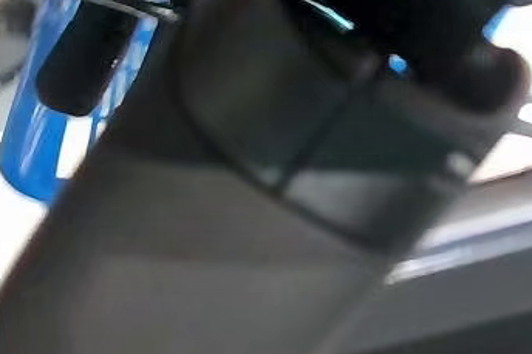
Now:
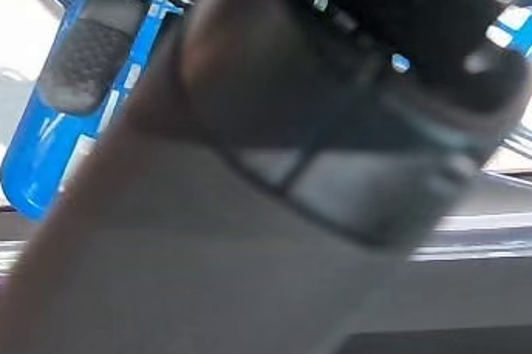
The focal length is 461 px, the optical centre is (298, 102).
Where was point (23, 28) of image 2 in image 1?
hidden
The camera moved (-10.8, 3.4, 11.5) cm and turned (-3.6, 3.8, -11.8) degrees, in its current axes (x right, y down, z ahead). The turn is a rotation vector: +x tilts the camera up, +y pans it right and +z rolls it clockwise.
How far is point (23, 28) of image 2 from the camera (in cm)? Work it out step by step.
In image 1: hidden, so can't triangulate
Estimated depth ≈ 47.0 cm
